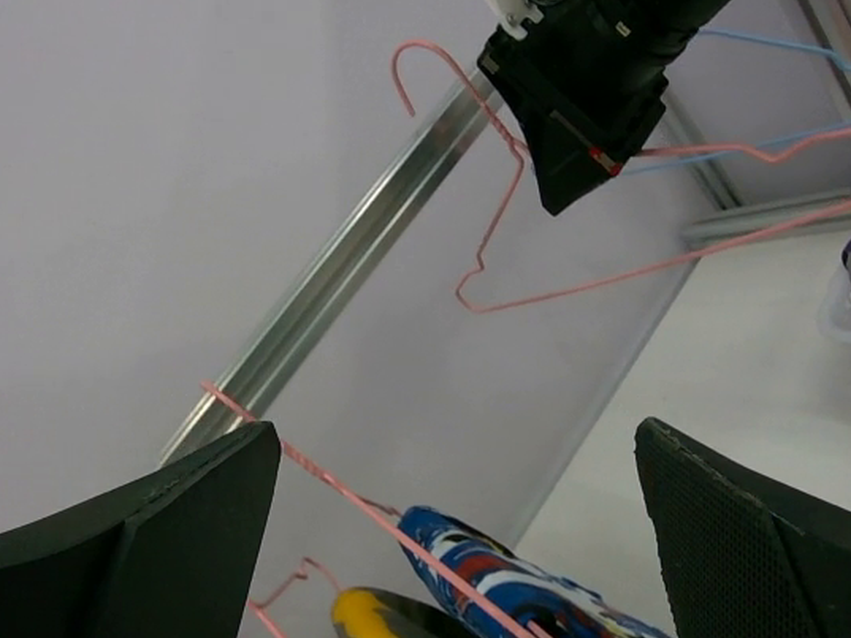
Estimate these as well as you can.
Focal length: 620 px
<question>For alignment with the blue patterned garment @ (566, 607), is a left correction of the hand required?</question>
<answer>No</answer>
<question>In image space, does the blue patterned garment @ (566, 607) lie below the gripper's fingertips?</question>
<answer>Yes</answer>
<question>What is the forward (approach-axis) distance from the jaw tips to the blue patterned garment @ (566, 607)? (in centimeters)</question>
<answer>4.4cm</answer>
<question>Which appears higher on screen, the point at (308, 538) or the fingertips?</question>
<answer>The fingertips</answer>
